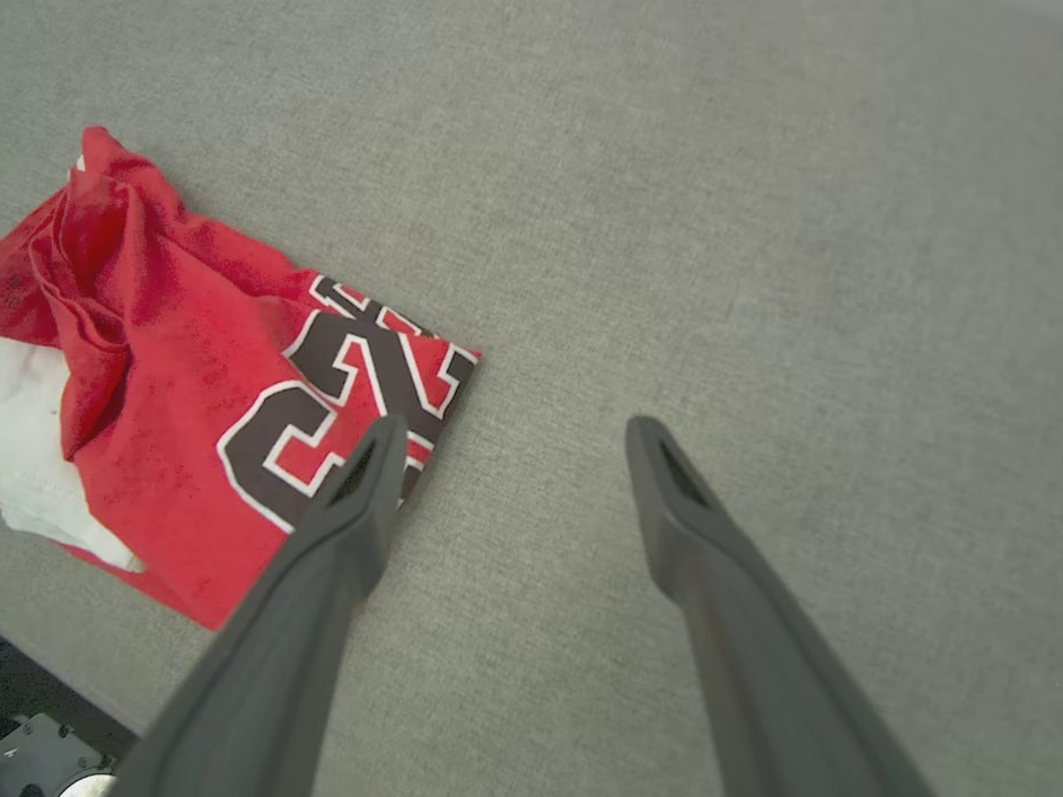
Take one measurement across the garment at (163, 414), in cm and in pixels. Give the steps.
Actual span ≈ 12.6 cm
Opposite edges: (100, 520), (265, 245)
Span in the image = √((265 − 100)² + (520 − 245)²) = 321 px
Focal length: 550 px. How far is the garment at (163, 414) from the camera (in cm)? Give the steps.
Depth = focal length × actual span ÷ span in the image = 550 × 12.6 ÷ 321 = 21.6 cm
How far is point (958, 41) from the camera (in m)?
0.266
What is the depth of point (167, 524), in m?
0.196
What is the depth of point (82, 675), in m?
0.232
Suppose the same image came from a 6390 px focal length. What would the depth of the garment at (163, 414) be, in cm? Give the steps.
Depth = focal length × actual span ÷ span in the image = 6390 × 12.6 ÷ 321 = 250.8 cm
